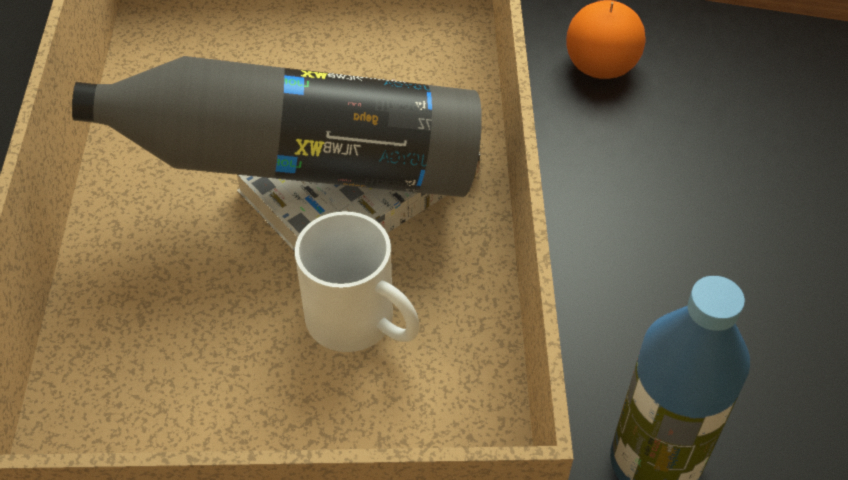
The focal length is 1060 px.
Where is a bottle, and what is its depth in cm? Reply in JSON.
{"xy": [294, 124], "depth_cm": 80.4}
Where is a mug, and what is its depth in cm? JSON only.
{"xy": [354, 304], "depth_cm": 78.1}
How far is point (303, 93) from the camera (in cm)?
81.0
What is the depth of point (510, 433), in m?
0.79
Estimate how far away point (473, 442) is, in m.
0.78
